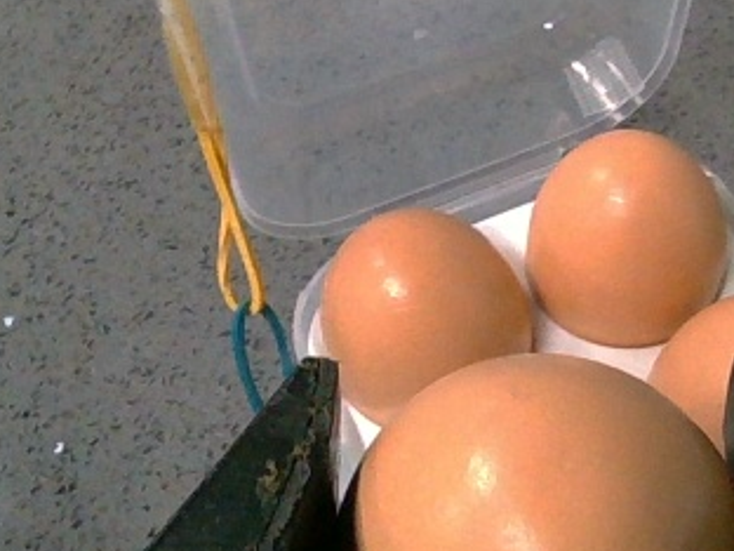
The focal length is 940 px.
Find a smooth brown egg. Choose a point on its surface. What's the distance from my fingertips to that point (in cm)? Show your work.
Where the fingertips would meet: pixel (510, 392), depth: about 10.0 cm
Smooth brown egg: pixel (422, 300), depth: about 16.5 cm
Forward = object depth - fingertip depth = 16.5 - 10.0 = 6.5 cm
Right of the fingertips: about -1.0 cm
Down from the fingertips: about -0.2 cm
Straight-line distance = sqrt(forward^2 + right^2 + down^2) = sqrt(6.5^2 + (-1.0)^2 + (-0.2)^2) = 6.6 cm
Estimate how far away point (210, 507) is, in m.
0.074
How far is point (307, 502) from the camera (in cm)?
8.0
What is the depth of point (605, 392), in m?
0.086
